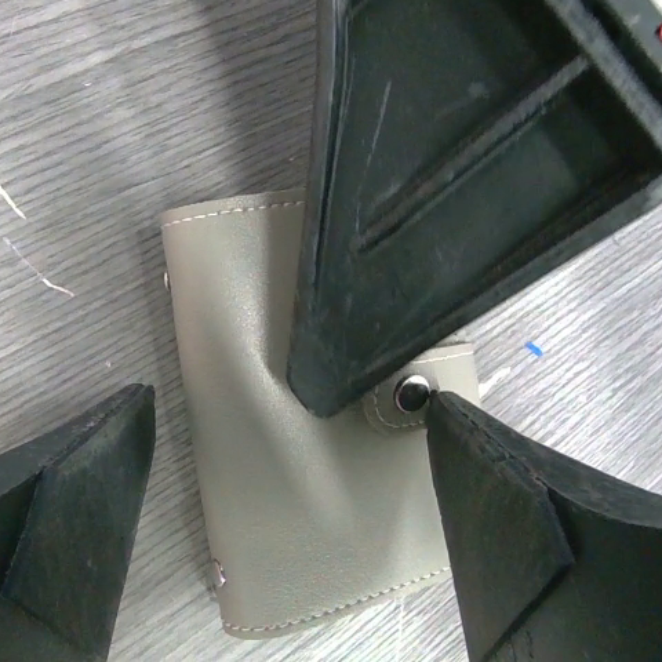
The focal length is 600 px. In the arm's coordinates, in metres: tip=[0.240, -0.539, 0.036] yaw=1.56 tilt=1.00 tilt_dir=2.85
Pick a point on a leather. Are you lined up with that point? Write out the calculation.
Leather: at (316, 483)
Spot straight below the gripper: (287, 406)
Error right in the image ≈ 0.004 m
Error up in the image ≈ -0.018 m
Image right, in the arm's axes = (cos(yaw), sin(yaw)) = (cos(1.56), sin(1.56)) = (0.011, 1.000)
Image up, in the arm's axes = (-sin(yaw), cos(yaw)) = (-1.000, 0.011)
Move = error right × image right + error up × image up = 0.004 × (0.011, 1.000) + (-0.018) × (-1.000, 0.011) = (0.018, 0.004) m
New position = tip + move = (0.240, -0.539) + (0.018, 0.004) = (0.258, -0.535) m
Length of the move = √(0.018² + 0.004²) = 0.018 m
Lined up (within 0.02 m)? 0.018 < 0.02, so yes
